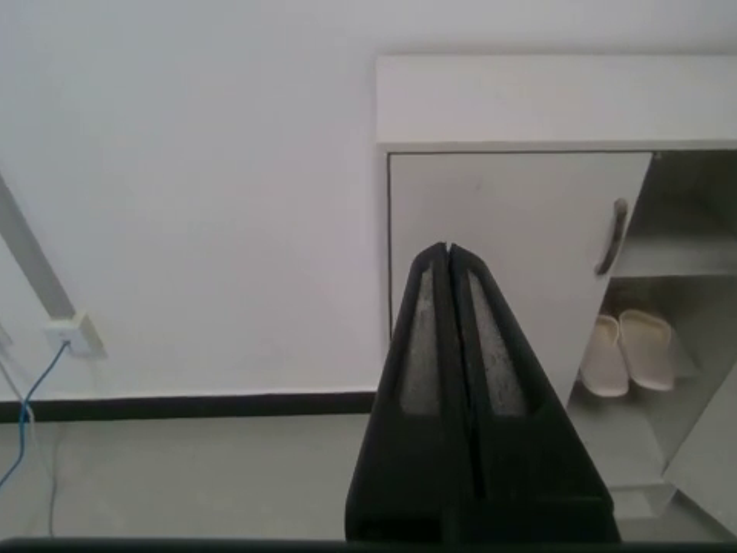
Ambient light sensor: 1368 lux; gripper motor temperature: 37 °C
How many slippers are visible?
There are two slippers.
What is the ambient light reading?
1368 lux
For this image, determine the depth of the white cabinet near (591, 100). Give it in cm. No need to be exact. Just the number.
47
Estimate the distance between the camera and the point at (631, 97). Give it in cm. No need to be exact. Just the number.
48
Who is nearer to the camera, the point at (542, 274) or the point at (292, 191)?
point at (542, 274)
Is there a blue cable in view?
Yes, there is.
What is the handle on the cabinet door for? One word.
Pulling
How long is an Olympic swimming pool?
An Olympic swimming pool is 50 metres long.
